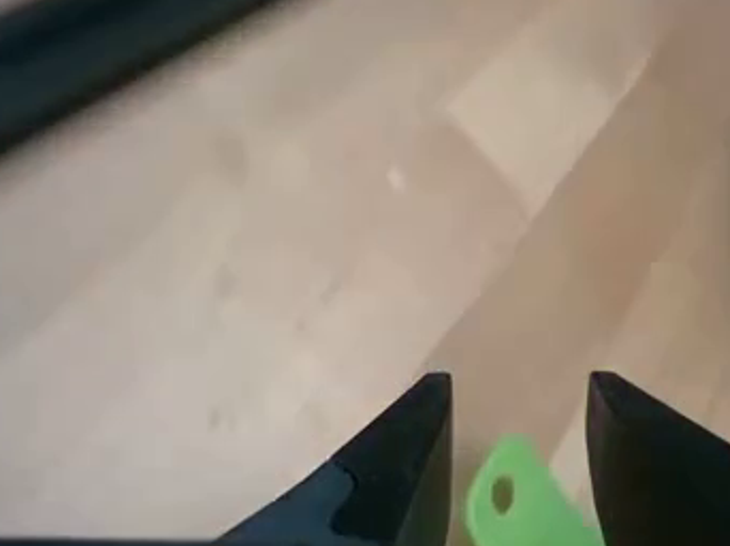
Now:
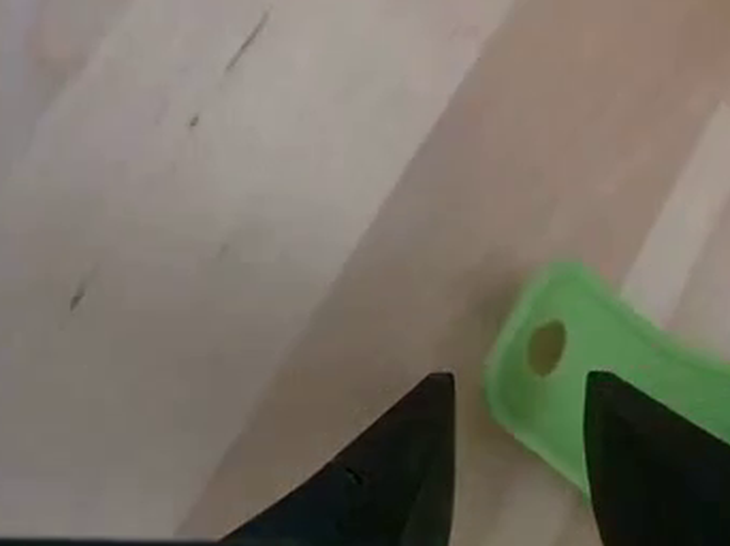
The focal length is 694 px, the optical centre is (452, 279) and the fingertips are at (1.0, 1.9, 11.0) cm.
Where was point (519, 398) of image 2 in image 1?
[486, 527]
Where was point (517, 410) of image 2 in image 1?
[484, 535]
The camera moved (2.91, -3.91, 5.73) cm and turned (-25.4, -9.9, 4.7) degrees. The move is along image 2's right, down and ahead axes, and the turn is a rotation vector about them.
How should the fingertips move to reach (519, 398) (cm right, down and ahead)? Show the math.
In image 1: (486, 527)
Lens distortion: small
Corrected for the turn = (486, 527) rotated by (25.4, 9.9, -4.7) degrees = (612, 202)
Disparity in y = 202 - 398 = -196 px
Pixels from centre = 202 - 279 = -77 px
Depth = (focal length * move down - pixels from centre * move ahead) / disparity = (694 * (-3.91) - (-77) * 5.73) / (-196) = (-2713.54 - (-441.21)) / (-196) = -2272.33 / (-196) = 11.6 cm
Right of the camera = (x - centre x) * depth / focal length = (519 - 452) * 11.6 / 694 = 1.1 cm
Down from the camera = (y - centre y) * depth / focal length = (398 - 279) * 11.6 / 694 = 2.0 cm
From the fingertips = (right, down, depth) - fingertips = (1.1, 2.0, 11.6) - (1.0, 1.9, 11.0) = (0.1, 0.1, 0.6) cm
Between the fingers? maybe
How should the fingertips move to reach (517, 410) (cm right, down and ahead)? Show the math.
In image 1: (484, 535)
Lens distortion: small
Corrected for the turn = (484, 535) rotated by (25.4, 9.9, -4.7) degrees = (611, 210)
Disparity in y = 210 - 410 = -200 px
Pixels from centre = 210 - 279 = -69 px
Depth = (focal length * move down - pixels from centre * move ahead) / disparity = (694 * (-3.91) - (-69) * 5.73) / (-200) = (-2713.54 - (-395.37)) / (-200) = -2318.17 / (-200) = 11.6 cm
Right of the camera = (x - centre x) * depth / focal length = (517 - 452) * 11.6 / 694 = 1.1 cm
Down from the camera = (y - centre y) * depth / focal length = (410 - 279) * 11.6 / 694 = 2.2 cm
From the fingertips = (right, down, depth) - fingertips = (1.1, 2.2, 11.6) - (1.0, 1.9, 11.0) = (0.1, 0.3, 0.6) cm
Between the fingers? maybe
